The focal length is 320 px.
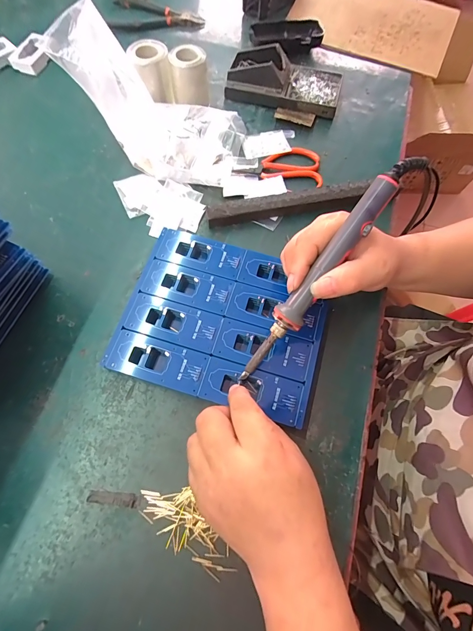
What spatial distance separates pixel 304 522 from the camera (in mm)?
208

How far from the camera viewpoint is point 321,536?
21.0 centimetres

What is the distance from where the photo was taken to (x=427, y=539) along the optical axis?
244 mm

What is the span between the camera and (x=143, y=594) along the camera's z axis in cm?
25.0

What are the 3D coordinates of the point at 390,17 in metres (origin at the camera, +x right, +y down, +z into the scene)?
(0.250, -0.484, 0.515)

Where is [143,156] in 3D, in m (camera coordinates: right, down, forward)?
(-0.117, -0.200, 0.400)

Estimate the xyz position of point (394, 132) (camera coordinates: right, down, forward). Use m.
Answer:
(0.221, -0.256, 0.443)

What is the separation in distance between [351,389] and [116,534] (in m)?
0.242

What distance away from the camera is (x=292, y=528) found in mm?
206

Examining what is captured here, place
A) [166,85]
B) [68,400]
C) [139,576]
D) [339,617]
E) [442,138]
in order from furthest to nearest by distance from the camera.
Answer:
[442,138], [166,85], [68,400], [139,576], [339,617]

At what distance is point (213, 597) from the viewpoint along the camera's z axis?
249 millimetres

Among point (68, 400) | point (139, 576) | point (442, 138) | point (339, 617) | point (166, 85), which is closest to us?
point (339, 617)

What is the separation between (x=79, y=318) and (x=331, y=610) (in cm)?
31.7

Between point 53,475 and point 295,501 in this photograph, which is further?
point 53,475

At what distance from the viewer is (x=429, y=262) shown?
0.304 meters

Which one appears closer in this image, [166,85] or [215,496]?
[215,496]

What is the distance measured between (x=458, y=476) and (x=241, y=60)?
1.845 ft

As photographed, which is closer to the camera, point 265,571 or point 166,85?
point 265,571

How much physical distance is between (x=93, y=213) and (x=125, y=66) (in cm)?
16.4

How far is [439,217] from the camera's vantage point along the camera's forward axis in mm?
1735

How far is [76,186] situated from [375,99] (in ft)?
1.415

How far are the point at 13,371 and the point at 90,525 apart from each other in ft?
0.523

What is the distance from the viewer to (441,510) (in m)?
0.241
